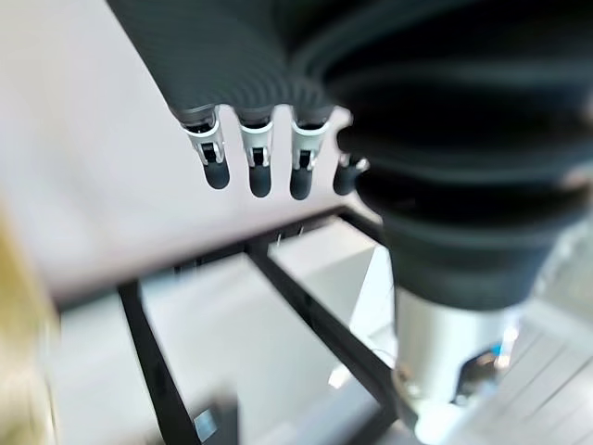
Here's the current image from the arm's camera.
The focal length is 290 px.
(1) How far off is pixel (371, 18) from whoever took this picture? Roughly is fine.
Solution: 4 centimeters
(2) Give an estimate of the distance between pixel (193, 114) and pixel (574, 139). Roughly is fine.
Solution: 9 centimeters
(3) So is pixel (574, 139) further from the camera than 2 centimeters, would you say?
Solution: yes
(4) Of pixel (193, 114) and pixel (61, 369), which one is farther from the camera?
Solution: pixel (61, 369)
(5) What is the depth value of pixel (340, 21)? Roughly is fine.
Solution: 4 centimeters
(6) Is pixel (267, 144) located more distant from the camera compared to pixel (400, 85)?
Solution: yes
